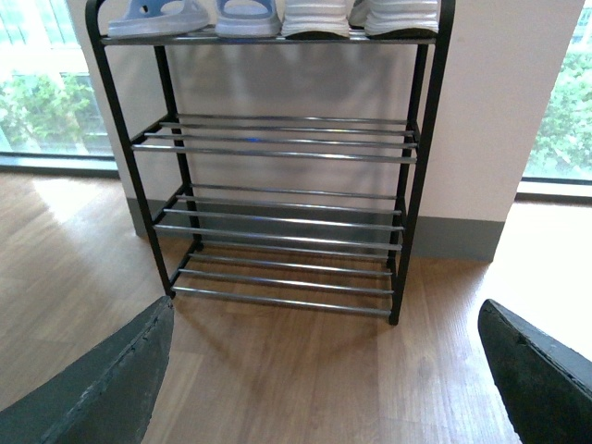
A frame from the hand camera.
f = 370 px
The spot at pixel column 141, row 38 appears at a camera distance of 522mm.
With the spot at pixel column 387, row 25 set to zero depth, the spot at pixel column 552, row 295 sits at 383mm.
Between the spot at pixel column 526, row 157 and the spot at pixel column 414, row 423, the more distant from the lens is the spot at pixel column 526, row 157.
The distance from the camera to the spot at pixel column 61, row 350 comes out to 723mm.
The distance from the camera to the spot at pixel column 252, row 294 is 845mm.
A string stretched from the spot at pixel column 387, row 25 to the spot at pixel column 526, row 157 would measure 467mm.
